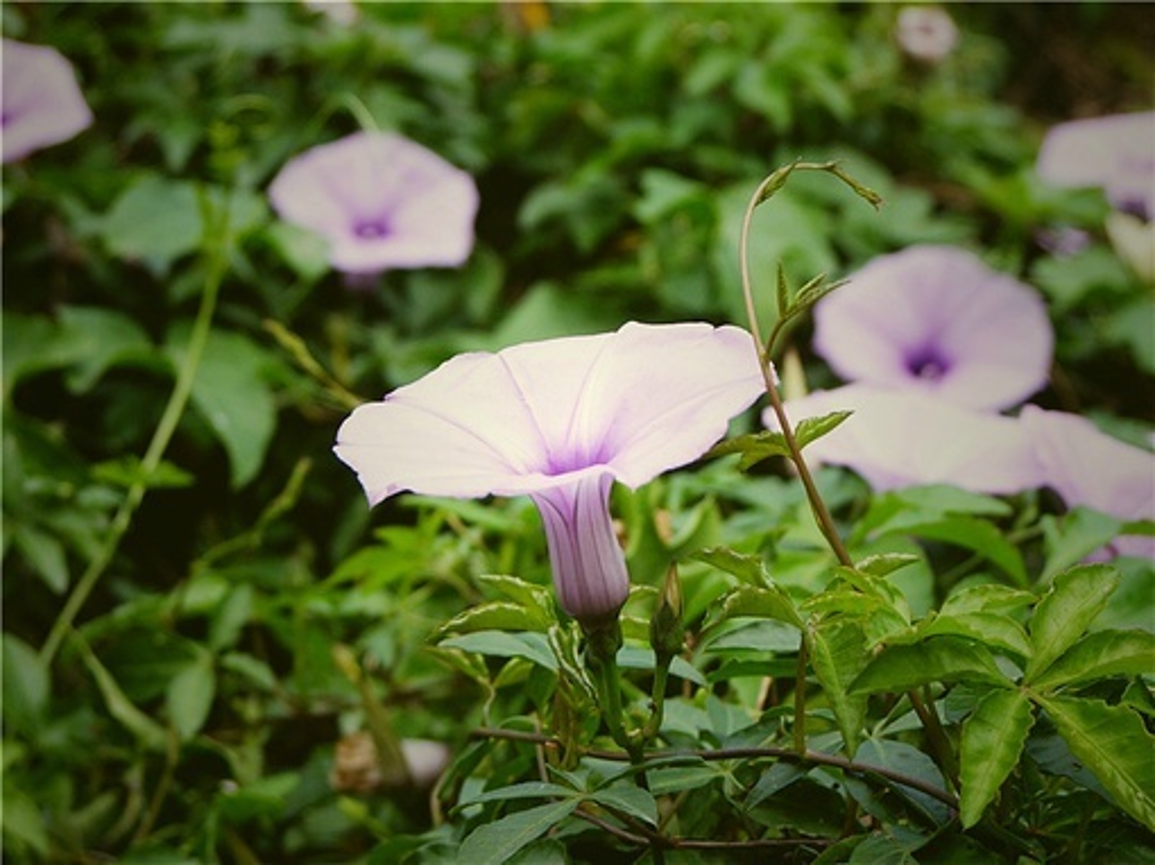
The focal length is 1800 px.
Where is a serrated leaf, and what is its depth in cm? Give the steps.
Position in the image: (929, 666)
Edges: (854, 680), (993, 660)
Size in the image = sqrt((993 - 854)^2 + (680 - 660)^2) = 140 px
True size: about 1.9 cm
Depth = focal length * true size / size in the image = 1800 * 1.9 / 140 = 24.4 cm
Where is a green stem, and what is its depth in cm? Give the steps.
Position in the image: (150, 451)
Edges: (46, 664), (227, 202)
Size in the image = sqrt((227 - 46)^2 + (664 - 202)^2) = 496 px
True size: about 12.3 cm
Depth = focal length * true size / size in the image = 1800 * 12.3 / 496 = 44.6 cm
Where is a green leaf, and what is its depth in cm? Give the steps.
Position in the image: (234, 397)
Edges: (214, 331), (254, 474)
Size in the image = sqrt((254 - 214)^2 + (474 - 331)^2) = 148 px
True size: about 3.8 cm
Depth = focal length * true size / size in the image = 1800 * 3.8 / 148 = 46.2 cm
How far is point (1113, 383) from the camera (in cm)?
54.8
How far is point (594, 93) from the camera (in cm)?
56.6
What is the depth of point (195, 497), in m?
0.48
